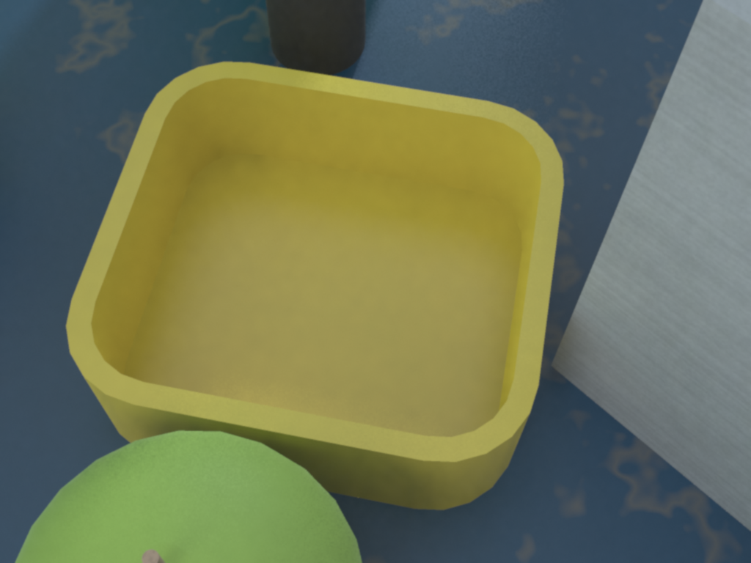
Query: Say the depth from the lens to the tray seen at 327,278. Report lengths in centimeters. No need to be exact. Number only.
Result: 24
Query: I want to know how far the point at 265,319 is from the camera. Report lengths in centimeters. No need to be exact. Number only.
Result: 24
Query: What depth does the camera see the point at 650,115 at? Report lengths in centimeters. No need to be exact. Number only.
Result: 27
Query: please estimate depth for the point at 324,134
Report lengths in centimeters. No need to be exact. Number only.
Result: 25
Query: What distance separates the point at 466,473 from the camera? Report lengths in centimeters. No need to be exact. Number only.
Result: 20
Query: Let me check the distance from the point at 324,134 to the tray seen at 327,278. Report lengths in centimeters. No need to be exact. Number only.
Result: 4
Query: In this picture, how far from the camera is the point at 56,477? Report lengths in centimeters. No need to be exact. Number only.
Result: 22
